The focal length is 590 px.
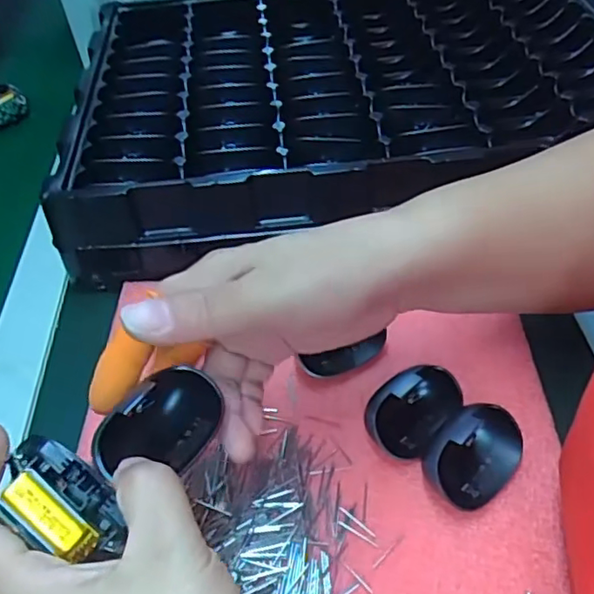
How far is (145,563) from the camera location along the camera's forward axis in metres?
0.19

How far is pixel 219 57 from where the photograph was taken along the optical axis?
1.671 ft

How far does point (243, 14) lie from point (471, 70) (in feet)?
0.74

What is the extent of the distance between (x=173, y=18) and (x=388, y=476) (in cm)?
49.1

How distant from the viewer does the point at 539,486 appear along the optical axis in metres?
0.30

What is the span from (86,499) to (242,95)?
34.5 cm

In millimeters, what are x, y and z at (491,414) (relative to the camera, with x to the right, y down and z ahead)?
(101, 61, 306)

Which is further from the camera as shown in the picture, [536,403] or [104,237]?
[104,237]

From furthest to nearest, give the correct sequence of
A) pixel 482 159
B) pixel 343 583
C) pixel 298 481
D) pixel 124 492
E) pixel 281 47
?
1. pixel 281 47
2. pixel 482 159
3. pixel 298 481
4. pixel 343 583
5. pixel 124 492

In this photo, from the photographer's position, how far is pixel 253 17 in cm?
57.0

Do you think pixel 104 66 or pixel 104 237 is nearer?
pixel 104 237

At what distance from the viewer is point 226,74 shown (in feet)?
1.61

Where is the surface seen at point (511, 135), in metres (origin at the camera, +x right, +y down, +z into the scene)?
(0.168, -0.127, 0.464)

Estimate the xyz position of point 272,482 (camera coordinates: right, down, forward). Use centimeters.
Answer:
(-1.3, 9.7, 31.0)

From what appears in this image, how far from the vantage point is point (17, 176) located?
64.5 centimetres

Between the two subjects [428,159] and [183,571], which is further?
[428,159]

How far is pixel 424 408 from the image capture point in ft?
1.07

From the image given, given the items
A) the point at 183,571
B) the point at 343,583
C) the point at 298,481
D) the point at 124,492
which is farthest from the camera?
the point at 298,481

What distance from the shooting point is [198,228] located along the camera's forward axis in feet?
1.31

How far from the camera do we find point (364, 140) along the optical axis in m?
0.42

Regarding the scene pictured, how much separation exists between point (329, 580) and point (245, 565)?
0.04 m

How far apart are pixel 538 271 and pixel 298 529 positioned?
17.4 cm

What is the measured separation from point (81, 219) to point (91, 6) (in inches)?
13.72
